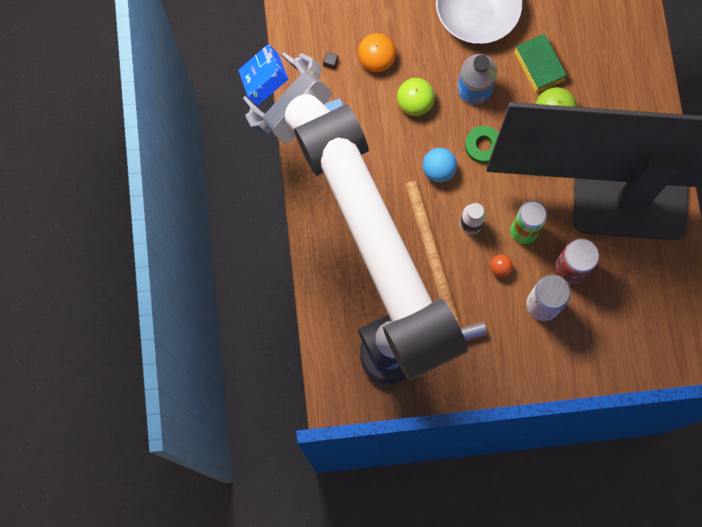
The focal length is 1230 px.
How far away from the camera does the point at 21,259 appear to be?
3.007 metres

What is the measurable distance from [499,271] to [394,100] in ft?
1.336

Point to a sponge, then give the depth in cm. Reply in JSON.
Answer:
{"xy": [540, 63], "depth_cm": 243.0}

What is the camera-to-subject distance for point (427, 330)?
1673mm

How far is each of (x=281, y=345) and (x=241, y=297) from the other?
154mm

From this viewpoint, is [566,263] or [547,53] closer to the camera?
[566,263]

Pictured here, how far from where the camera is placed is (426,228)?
2366 mm

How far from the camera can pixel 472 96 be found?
2.394m

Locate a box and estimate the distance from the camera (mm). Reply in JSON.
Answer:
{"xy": [263, 75], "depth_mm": 2118}

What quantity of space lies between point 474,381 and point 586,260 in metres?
0.311

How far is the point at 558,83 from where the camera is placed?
2.448 meters

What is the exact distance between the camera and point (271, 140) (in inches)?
120.89

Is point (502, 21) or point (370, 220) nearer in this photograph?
point (370, 220)

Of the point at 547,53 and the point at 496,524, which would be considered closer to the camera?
the point at 547,53

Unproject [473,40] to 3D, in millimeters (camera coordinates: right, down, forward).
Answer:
(243, -442, 2446)

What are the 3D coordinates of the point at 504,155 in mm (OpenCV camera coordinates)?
(276, -194, 2211)

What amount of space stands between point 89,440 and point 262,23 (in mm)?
1127

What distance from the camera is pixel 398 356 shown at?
5.575 ft

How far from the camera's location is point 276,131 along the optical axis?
201.2 cm
